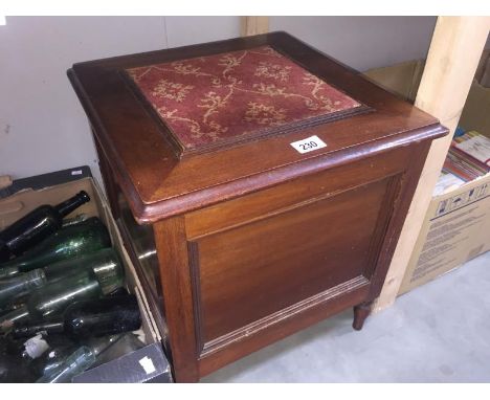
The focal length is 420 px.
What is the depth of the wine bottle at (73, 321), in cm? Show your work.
Opposite edges: (11, 333), (140, 311)
Physical size ≈ 27.3 cm
Size in pixels = √((140 - 11)² + (333 - 311)²) = 131 px
Depth = focal length × physical size / size in pixels = 420 × 27.3 / 131 = 87.5 cm
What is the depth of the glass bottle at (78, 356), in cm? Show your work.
Opposite edges: (43, 383), (121, 334)
Physical size ≈ 18.1 cm
Size in pixels = √((121 - 43)² + (383 - 334)²) = 92 px
Depth = focal length × physical size / size in pixels = 420 × 18.1 / 92 = 82.6 cm
